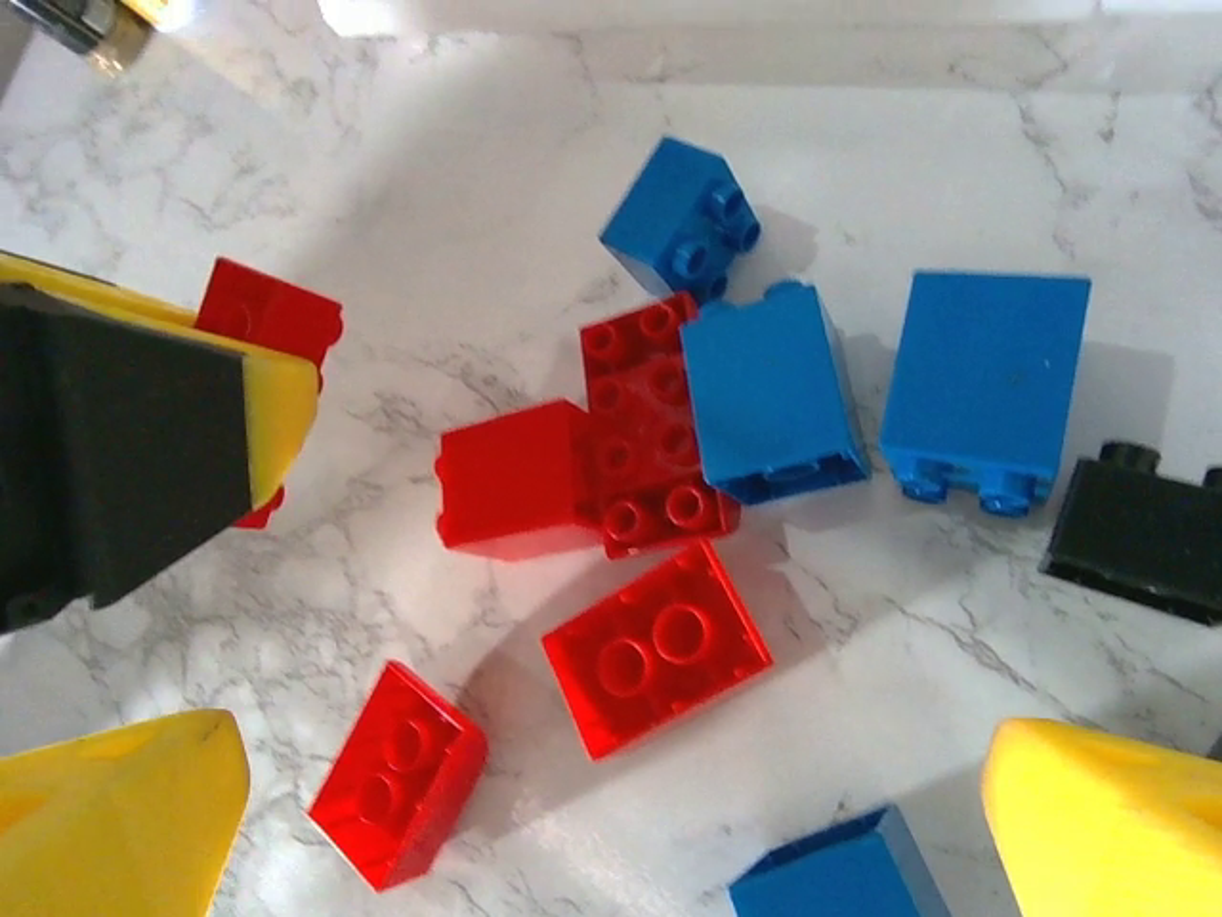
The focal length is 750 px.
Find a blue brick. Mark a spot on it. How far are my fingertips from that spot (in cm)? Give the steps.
Where the fingertips would meet: at (615, 754), depth ~ 9.3 cm
Blue brick: at (986, 362), depth ~ 14.3 cm
Ahead = object depth - fingertip depth = 14.3 - 9.3 = 5.0 cm
Right of the fingertips ~ 7.1 cm
Down from the fingertips ~ -5.6 cm
Total distance = sqrt(ahead**2 + right**2 + down**2) = sqrt(5.0**2 + 7.1**2 + (-5.6)**2) = 10.3 cm
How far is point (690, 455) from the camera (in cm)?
17.5
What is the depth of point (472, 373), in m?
0.24
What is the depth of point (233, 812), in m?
0.09
